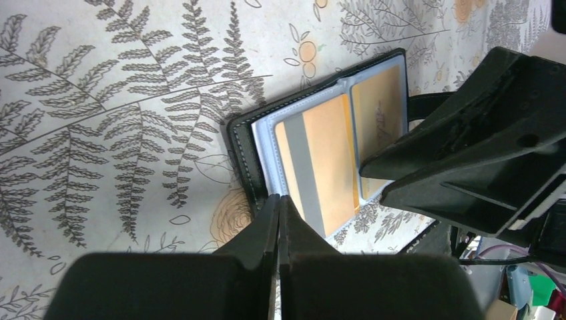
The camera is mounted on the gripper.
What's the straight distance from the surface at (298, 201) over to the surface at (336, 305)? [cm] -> 13.2 cm.
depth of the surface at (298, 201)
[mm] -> 162 mm.
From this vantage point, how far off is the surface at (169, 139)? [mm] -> 120 mm.
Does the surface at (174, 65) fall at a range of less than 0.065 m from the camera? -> No.
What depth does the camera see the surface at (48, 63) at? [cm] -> 9.0 cm.
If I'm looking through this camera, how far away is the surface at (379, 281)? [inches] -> 1.2 in.
